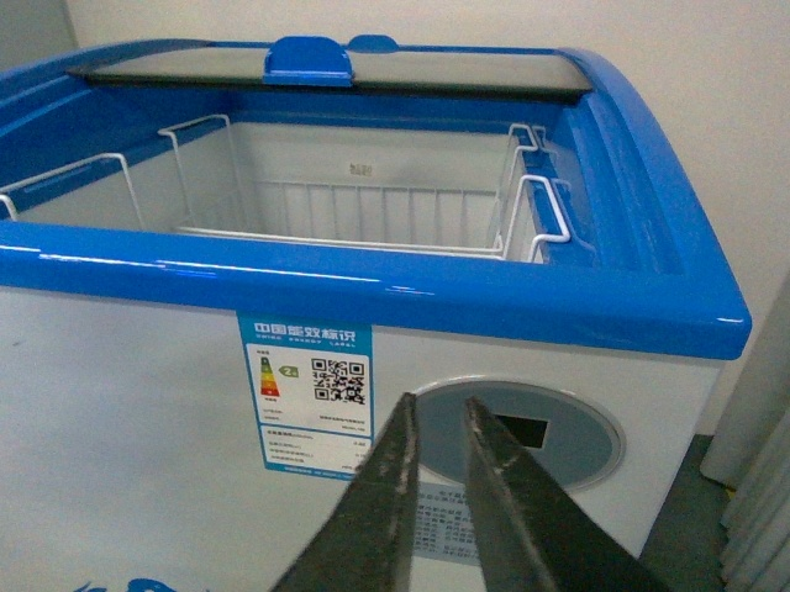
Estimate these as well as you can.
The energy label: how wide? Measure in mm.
69
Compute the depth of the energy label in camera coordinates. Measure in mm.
267
